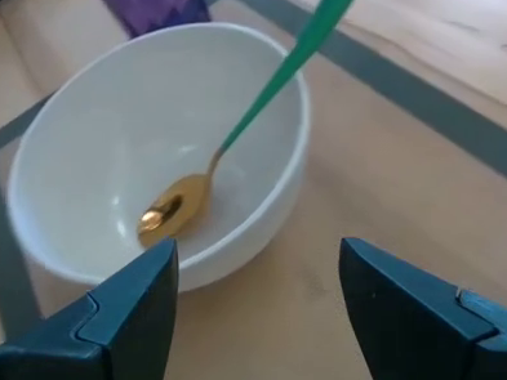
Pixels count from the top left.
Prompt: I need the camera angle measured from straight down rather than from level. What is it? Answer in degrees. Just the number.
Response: 35

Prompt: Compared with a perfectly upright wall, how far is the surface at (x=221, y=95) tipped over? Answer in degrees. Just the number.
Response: 36

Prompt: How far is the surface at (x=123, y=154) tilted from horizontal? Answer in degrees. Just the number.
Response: 52

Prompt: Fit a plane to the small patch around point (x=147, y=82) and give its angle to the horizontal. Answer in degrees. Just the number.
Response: 56

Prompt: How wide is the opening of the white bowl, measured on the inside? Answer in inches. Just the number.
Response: 5.5

